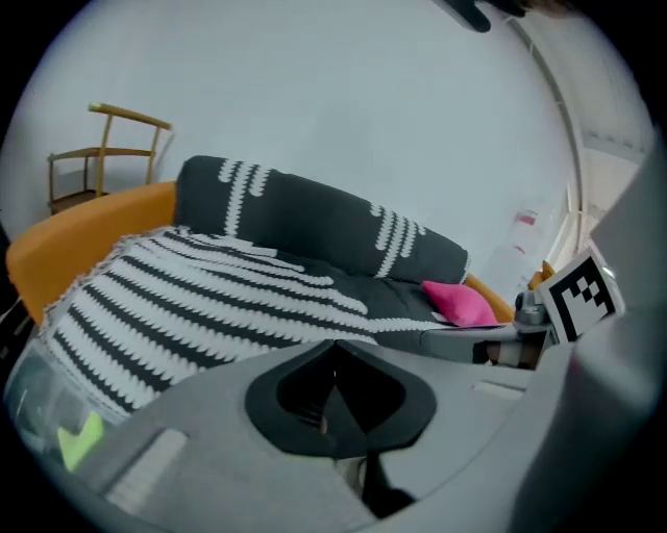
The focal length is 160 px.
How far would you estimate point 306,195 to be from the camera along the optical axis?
53.4 centimetres

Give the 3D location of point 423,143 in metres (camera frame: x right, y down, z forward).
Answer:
(0.505, -0.682, 0.679)

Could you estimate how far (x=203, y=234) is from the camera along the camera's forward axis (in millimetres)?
481

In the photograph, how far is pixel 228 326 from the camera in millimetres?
243

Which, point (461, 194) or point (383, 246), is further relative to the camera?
point (461, 194)

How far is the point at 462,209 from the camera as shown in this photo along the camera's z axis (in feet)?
2.867

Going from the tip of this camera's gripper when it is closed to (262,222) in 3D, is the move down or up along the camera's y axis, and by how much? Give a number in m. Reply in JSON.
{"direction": "up", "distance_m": 0.209}

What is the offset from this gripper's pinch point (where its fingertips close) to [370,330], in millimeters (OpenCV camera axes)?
(87, 116, 272)

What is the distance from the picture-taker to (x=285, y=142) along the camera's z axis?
55.4 centimetres

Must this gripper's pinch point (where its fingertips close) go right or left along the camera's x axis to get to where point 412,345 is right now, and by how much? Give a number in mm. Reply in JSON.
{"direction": "right", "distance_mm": 197}

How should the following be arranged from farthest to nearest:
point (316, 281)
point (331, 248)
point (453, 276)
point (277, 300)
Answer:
point (453, 276) > point (331, 248) > point (316, 281) > point (277, 300)

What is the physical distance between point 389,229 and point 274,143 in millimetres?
611

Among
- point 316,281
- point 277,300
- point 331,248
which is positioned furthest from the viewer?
point 331,248

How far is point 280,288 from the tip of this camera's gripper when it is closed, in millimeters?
305

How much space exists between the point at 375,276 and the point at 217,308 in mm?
590

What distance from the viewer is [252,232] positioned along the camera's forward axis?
0.537 metres

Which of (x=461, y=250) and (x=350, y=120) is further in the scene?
(x=461, y=250)

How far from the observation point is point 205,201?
18.52 inches

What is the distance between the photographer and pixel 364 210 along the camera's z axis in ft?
1.929

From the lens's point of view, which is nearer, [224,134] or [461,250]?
[224,134]

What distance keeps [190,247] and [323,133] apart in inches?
27.06

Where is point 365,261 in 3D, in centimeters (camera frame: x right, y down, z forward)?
(13.4, -1.2, 65.0)

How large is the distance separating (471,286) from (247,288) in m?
1.102

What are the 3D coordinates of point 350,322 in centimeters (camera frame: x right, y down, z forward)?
(4.3, 14.4, 37.7)

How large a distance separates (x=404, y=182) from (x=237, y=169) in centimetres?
77.9

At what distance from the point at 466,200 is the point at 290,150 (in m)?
1.142

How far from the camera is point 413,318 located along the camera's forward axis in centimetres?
46.8
